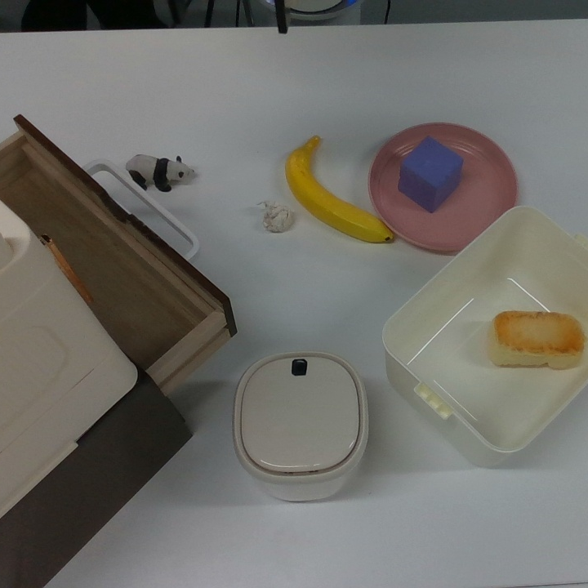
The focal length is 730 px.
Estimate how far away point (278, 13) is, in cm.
60.2
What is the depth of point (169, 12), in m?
0.615
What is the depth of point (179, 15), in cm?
62.5
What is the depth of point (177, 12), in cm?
62.2
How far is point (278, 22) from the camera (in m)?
0.610
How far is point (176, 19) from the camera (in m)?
0.620
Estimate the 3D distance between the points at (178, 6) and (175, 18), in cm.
1.2
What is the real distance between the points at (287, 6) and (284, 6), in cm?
0.3
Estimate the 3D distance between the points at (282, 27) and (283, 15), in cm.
0.9
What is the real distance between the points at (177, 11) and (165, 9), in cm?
1.0
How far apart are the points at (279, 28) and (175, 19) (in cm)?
9.0
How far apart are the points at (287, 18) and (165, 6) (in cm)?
10.5
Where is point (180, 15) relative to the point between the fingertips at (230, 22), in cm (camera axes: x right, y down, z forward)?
-4.3, -0.5, -0.2
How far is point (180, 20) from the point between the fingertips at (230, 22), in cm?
4.4
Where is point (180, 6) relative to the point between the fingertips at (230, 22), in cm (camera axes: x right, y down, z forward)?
-4.3, -1.3, -0.2
